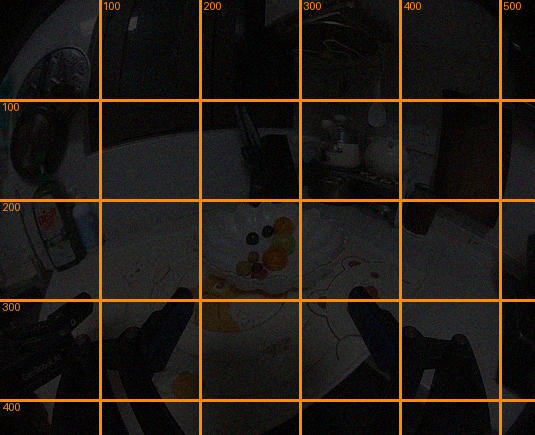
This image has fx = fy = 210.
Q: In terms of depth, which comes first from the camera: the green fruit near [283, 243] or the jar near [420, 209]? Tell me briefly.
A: The green fruit, it seems.
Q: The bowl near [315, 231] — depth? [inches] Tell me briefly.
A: Roughly 18.0 inches.
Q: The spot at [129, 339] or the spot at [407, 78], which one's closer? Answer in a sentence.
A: The spot at [129, 339] is the nearer one.
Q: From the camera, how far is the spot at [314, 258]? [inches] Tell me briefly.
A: Roughly 15.9 inches from the viewpoint.
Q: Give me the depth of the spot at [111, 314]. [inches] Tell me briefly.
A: Somewhere near 10.1 inches.
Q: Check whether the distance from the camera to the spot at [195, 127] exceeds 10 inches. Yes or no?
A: Yes.
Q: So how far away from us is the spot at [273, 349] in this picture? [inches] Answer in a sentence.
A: I'd estimate 9.5 inches.
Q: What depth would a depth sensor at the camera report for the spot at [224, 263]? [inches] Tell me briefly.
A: Roughly 15.1 inches from the viewpoint.
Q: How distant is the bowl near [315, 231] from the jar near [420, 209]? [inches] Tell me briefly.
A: About 13.4 inches.
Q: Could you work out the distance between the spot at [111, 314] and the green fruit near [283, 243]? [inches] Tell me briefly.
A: Straight line: 14.0 inches.
